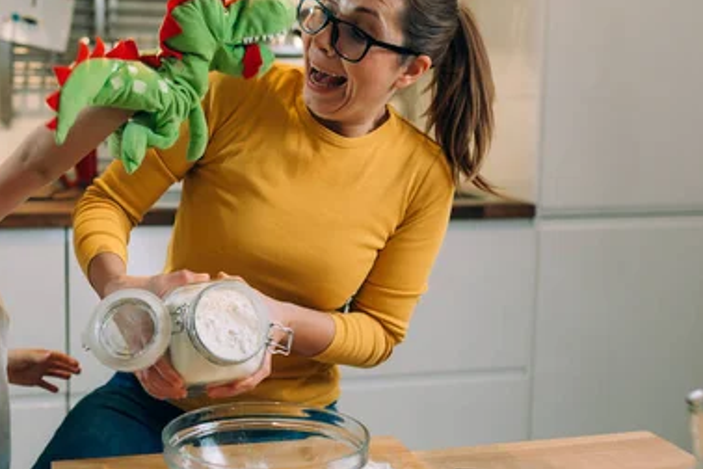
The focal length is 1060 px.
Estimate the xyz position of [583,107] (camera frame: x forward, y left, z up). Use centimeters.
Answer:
(262, -56, 31)

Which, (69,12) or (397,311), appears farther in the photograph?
(69,12)

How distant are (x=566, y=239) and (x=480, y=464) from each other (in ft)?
4.77

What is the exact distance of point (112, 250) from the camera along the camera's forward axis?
1.38 m

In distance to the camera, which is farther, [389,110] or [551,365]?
[551,365]

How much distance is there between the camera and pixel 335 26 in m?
1.39

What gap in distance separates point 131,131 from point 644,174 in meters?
1.91

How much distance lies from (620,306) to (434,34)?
1.45m

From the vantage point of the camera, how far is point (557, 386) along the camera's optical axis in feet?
8.86

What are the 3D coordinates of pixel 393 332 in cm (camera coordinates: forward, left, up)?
(158, -6, -14)

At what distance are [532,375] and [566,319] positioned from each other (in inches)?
6.3

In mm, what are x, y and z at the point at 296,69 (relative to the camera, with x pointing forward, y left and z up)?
(1634, 85, 254)

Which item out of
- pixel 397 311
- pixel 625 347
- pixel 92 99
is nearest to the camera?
pixel 92 99

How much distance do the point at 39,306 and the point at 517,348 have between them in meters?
1.15

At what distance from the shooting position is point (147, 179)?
1.47m

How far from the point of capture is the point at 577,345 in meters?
2.70

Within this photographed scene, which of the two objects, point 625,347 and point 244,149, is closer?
point 244,149

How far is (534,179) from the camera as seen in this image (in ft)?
8.55

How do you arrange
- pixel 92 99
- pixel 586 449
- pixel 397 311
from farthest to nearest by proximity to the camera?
pixel 397 311
pixel 586 449
pixel 92 99

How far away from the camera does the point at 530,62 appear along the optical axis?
2.61 meters

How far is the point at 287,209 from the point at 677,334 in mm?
1606

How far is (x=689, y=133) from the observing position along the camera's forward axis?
8.93 feet

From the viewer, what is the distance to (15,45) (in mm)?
2759
